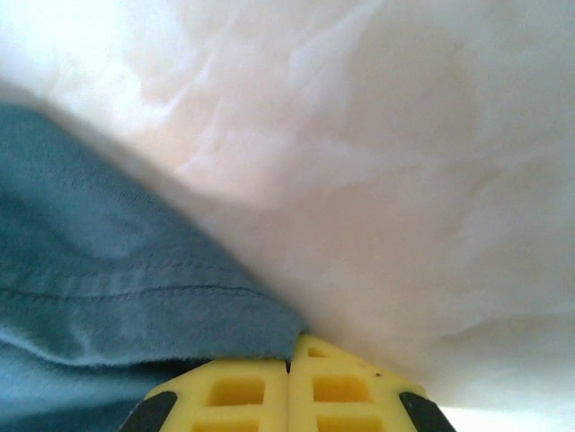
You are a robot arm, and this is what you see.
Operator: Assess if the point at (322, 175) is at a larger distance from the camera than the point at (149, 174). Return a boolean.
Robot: false
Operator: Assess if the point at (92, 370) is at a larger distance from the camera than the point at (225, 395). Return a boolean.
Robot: true
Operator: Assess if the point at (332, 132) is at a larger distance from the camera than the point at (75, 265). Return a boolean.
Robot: false
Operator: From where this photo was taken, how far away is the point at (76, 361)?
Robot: 8.9 centimetres
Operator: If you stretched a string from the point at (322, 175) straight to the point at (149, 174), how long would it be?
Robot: 4.9 centimetres
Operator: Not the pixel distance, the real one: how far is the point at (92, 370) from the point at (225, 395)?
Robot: 4.9 centimetres
